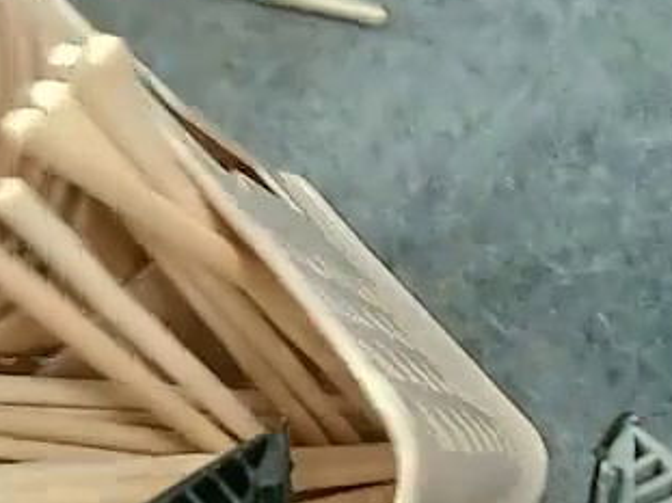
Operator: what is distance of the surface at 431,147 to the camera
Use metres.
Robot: 0.326 m
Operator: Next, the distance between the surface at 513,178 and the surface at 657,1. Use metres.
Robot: 0.071 m
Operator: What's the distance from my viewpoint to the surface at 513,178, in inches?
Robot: 12.3 in
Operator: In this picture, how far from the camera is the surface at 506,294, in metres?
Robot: 0.302 m
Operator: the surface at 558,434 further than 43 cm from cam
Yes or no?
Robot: no
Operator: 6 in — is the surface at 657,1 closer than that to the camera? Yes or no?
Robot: no
